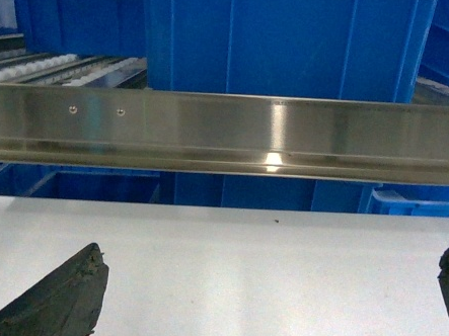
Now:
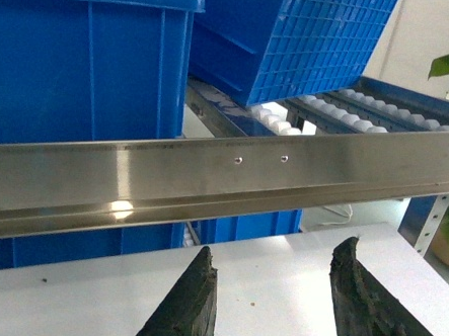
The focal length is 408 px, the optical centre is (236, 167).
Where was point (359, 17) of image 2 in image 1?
out of view
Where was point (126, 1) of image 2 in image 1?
out of view
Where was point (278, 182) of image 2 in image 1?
out of view
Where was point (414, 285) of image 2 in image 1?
out of view
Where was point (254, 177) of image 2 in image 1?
out of view
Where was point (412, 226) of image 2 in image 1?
out of view
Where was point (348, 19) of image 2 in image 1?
out of view
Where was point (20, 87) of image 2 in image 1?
[292, 52]
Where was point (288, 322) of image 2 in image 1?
out of view
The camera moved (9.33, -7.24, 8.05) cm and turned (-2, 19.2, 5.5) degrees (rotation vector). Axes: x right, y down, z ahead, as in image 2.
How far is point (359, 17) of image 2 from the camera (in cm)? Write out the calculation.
Match in image 1: out of view, so can't triangulate
Estimated depth: about 78.8 cm
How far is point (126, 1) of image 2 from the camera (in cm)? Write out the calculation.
Match in image 1: out of view, so can't triangulate
Estimated depth: about 36.8 cm
